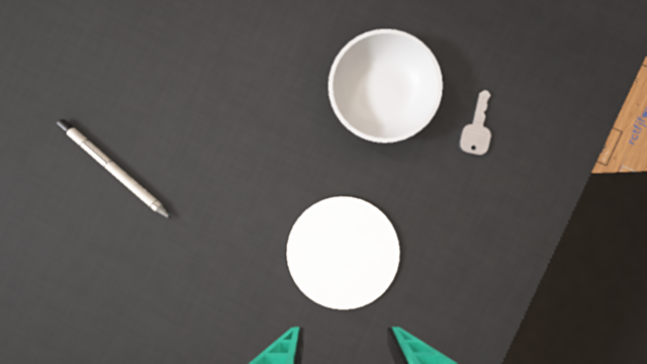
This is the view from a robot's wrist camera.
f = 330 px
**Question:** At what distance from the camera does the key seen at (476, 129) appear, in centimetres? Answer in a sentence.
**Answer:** I'd say 26.5 centimetres.

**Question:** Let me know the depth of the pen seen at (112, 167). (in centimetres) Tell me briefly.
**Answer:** 26.9 centimetres.

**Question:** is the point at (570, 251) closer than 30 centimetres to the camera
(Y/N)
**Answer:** N

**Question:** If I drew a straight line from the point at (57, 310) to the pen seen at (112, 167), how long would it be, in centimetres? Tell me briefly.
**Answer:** Close to 13.0 centimetres.

